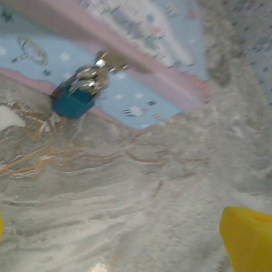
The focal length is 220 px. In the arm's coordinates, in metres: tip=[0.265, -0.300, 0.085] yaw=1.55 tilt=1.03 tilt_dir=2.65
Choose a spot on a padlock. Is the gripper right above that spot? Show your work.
Padlock: pixel (73, 101)
Where the gripper would land: (46, 226)
Gap right in the image ≈ -0.001 m
Gap up in the image ≈ 0.081 m
Image right, in the arm's axes = (cos(yaw), sin(yaw)) = (cos(1.55), sin(1.55)) = (0.021, 1.000)
Image up, in the arm's axes = (-sin(yaw), cos(yaw)) = (-1.000, 0.021)
Move = gap right * image right + gap up * image up = -0.001 * (0.021, 1.000) + 0.081 * (-1.000, 0.021) = (-0.081, 0.001) m
Goal = tip + move = (0.265, -0.300) + (-0.081, 0.001) = (0.184, -0.299) m
Length of the move = sqrt((-0.081)^2 + 0.001^2) = 0.081 m
Lined up (within 0.02 m)? 0.081 >= 0.02, so no
